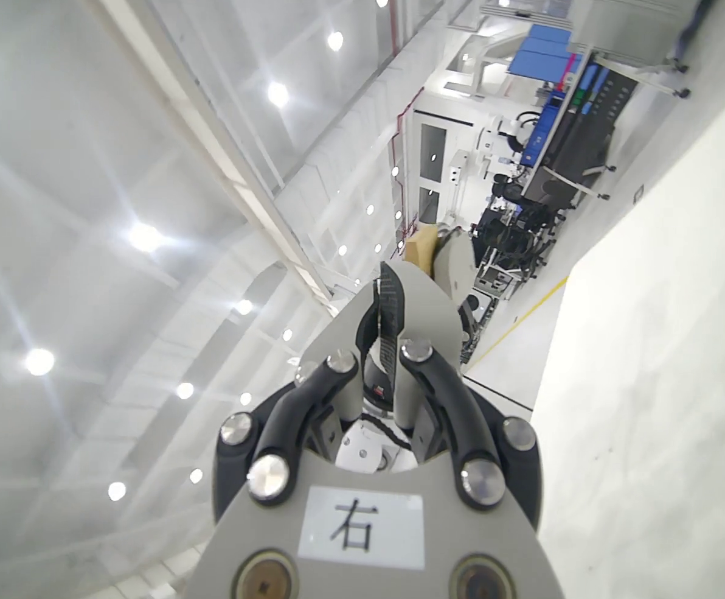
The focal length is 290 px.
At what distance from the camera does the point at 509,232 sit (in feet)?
15.582

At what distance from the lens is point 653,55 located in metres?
1.870

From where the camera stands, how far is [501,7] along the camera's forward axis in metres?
2.246

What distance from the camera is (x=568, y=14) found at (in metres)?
2.075

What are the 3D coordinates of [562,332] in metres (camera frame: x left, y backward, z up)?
(-0.344, -0.489, -0.056)

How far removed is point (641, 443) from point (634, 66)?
3.319 m

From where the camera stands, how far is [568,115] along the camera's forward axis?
7.472 feet

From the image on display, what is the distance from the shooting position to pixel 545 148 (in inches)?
95.98

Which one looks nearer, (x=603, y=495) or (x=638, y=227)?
(x=603, y=495)

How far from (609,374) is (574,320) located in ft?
0.536

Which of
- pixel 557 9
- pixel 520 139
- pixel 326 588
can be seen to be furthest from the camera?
pixel 520 139

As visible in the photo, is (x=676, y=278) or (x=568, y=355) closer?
(x=676, y=278)

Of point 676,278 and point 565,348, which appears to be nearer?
point 676,278

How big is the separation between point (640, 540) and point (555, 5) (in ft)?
11.910

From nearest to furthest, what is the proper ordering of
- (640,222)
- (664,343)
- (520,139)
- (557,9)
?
(664,343) < (640,222) < (557,9) < (520,139)

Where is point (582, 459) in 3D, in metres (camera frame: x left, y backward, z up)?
(-0.238, -0.306, -0.173)

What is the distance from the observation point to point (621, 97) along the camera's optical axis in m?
1.923

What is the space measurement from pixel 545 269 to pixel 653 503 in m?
4.527

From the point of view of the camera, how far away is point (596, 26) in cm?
193.0

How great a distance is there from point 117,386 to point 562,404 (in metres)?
4.240

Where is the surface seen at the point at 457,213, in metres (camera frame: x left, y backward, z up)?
(-2.411, -7.110, 2.195)

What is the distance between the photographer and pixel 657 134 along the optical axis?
1.913 meters

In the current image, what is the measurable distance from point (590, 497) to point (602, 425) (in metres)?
0.072
